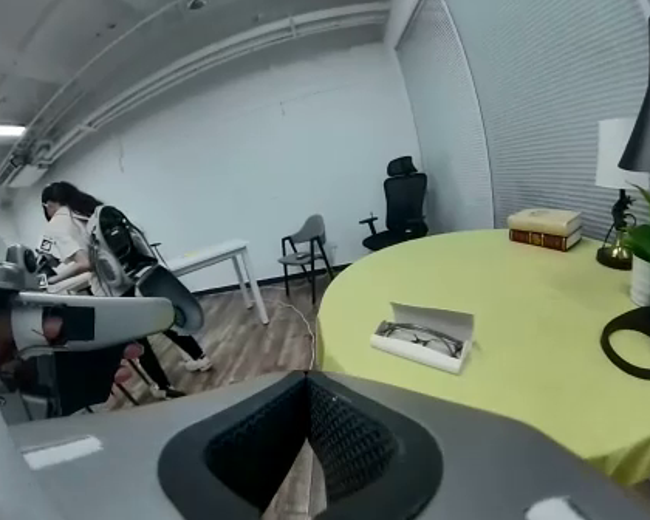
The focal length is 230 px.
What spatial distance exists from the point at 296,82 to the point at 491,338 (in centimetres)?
299.3

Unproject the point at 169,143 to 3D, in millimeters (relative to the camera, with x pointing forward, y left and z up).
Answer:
(2513, 2049, 1550)

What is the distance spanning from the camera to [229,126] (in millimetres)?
2459

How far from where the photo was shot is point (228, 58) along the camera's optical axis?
191.4 centimetres

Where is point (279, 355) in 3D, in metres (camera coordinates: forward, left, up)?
(1.604, 0.322, -0.689)

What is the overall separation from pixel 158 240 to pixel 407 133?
353.2cm

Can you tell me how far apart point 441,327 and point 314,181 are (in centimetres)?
245.6

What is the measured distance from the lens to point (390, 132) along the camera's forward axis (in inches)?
93.52

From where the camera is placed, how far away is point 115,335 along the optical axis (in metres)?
0.111

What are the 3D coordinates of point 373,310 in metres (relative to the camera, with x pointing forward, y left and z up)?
(0.548, -0.116, -0.120)

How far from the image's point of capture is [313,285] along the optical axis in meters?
2.313

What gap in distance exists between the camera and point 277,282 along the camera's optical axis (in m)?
2.976

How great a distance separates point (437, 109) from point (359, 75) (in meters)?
1.144

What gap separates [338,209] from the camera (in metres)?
2.676

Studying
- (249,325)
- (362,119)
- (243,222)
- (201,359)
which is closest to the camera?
(201,359)

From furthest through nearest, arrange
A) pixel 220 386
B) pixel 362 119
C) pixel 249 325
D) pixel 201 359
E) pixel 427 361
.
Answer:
pixel 362 119 > pixel 249 325 > pixel 201 359 > pixel 220 386 > pixel 427 361

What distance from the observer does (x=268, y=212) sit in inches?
107.26

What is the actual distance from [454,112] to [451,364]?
185.2cm

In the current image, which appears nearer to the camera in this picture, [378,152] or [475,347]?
[475,347]

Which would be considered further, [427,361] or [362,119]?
[362,119]

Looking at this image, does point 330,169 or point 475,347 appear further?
point 330,169

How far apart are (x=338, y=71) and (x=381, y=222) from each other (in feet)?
6.019

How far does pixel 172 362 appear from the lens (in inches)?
64.97
